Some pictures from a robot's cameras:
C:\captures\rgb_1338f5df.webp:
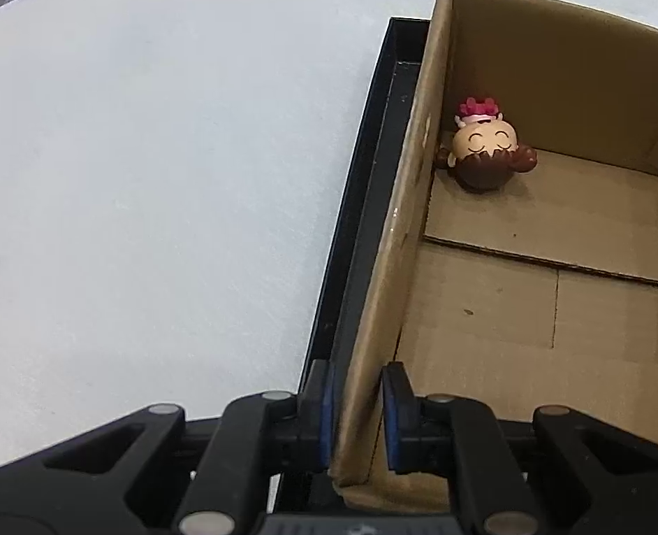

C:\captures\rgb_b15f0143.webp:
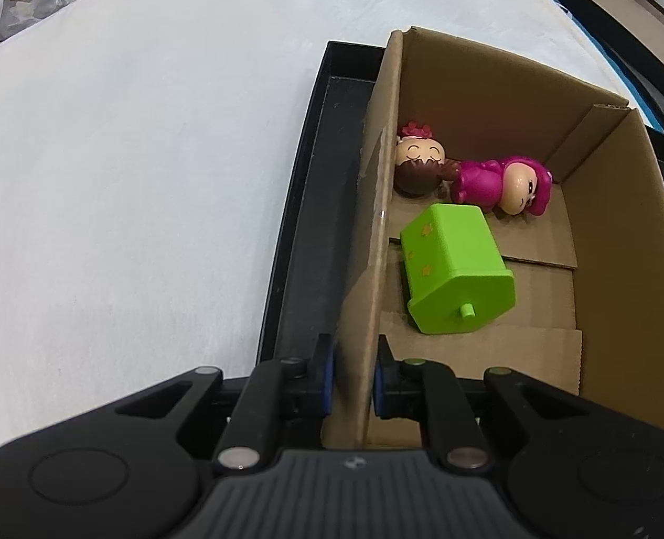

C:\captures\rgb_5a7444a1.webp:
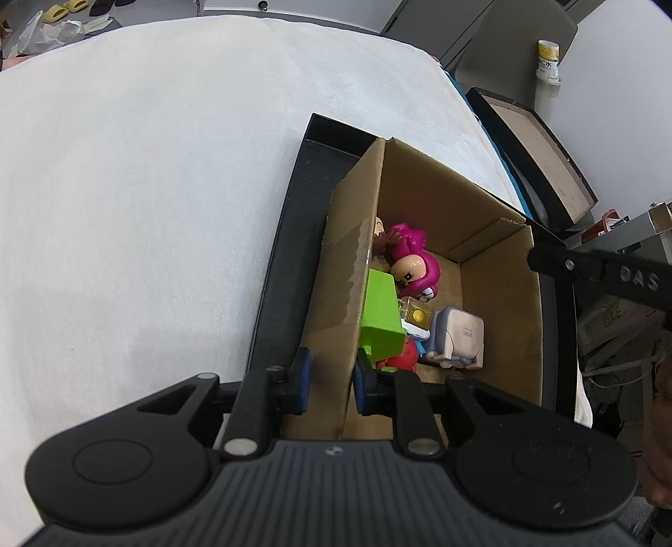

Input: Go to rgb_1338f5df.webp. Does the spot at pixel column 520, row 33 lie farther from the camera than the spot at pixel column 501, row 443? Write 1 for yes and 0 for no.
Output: 1
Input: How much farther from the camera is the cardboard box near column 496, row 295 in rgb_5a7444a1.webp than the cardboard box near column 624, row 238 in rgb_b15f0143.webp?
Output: 2.6 inches
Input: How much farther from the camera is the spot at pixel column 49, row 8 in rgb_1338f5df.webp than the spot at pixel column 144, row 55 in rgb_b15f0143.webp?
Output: 4.0 inches
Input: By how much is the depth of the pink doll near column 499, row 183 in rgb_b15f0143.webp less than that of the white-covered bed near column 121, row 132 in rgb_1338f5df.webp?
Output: 3.6 inches
